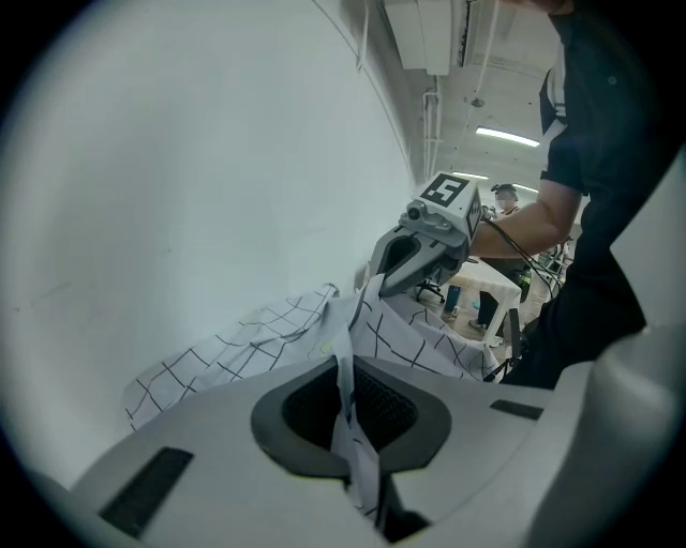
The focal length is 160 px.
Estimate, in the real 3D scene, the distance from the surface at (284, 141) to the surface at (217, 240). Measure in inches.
I get 14.1 inches.
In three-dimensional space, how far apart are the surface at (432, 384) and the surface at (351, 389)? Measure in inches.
My estimate is 2.0 inches.
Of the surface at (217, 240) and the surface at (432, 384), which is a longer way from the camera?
Farther: the surface at (217, 240)
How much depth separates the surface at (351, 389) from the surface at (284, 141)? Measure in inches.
About 12.0 inches further away.
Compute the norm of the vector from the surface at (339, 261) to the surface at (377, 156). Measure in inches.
Just about 39.9 inches.
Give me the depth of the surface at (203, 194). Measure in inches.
Somewhere near 9.9 inches.
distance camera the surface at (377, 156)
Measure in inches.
It's 45.5 inches away.
